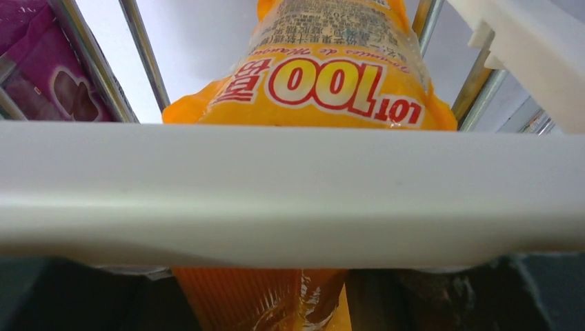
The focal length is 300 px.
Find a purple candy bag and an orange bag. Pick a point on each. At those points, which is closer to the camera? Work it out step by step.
Purple candy bag: at (52, 89), depth ~ 17.5 cm
Orange bag: at (332, 70), depth ~ 7.9 cm
Compare the depths: 7.9 < 17.5
Closer to the camera: orange bag
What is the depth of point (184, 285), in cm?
6.1
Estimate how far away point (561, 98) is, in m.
0.067
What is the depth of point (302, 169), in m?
0.040
